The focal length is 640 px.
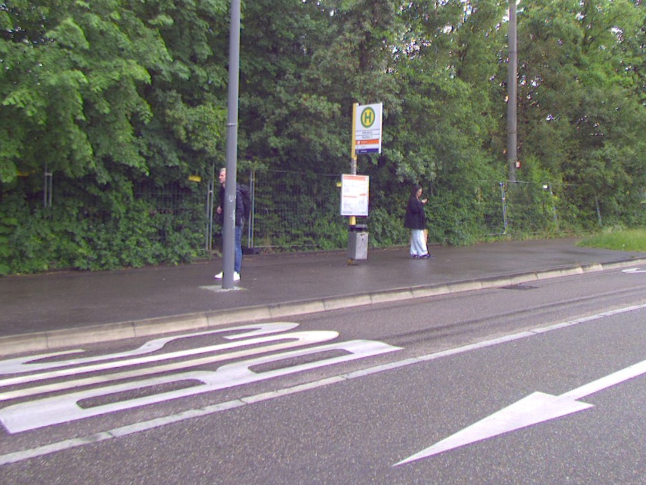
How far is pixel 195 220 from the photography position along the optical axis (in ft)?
47.2

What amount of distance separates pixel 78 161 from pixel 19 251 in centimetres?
226

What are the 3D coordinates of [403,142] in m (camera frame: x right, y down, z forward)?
(2.23, -2.68, 17.59)

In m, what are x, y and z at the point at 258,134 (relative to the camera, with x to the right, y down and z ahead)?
(-1.51, -2.44, 14.79)

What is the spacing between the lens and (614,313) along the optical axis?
9056 millimetres

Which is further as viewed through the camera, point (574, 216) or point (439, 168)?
point (574, 216)

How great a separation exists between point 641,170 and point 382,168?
53.2ft

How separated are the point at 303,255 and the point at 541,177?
11969mm

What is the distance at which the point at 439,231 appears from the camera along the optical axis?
750 inches

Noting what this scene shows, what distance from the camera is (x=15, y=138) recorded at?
9.70 metres

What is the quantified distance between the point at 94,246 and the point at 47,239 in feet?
3.26

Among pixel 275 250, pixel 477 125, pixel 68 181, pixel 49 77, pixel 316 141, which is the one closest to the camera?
pixel 49 77

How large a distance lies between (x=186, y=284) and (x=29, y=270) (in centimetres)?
327

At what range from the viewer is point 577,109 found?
28739 mm

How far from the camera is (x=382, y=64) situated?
16089 millimetres

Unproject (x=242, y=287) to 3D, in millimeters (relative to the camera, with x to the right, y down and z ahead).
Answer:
(-1268, 669, 10146)

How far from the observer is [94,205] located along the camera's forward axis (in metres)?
12.7

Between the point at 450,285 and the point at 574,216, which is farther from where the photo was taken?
the point at 574,216

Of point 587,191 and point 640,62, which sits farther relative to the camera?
point 640,62

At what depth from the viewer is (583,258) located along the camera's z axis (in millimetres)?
15698

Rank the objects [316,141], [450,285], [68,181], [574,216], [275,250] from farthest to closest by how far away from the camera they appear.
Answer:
1. [574,216]
2. [275,250]
3. [316,141]
4. [68,181]
5. [450,285]

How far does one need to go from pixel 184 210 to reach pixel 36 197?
3.12 m

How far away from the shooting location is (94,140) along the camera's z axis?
10.6 m
